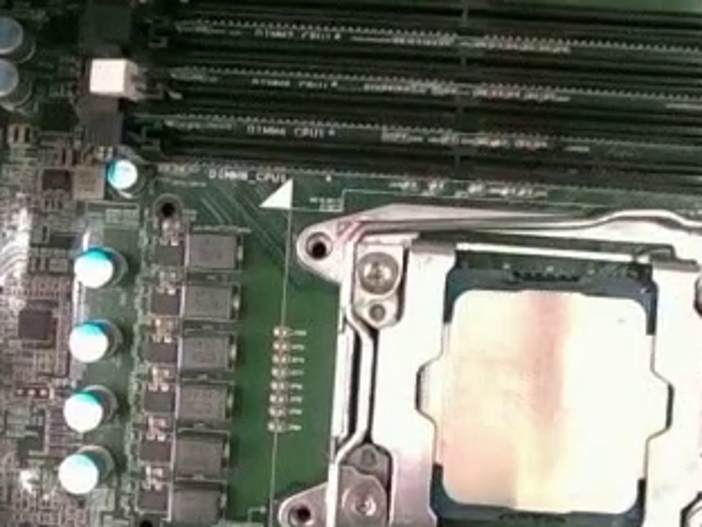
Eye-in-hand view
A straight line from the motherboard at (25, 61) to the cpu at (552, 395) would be 0.13 meters long.
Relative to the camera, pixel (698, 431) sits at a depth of 0.18 meters.
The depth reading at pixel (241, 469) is 0.18 meters.
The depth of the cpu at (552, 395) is 0.18 meters.
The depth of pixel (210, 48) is 0.18 meters.
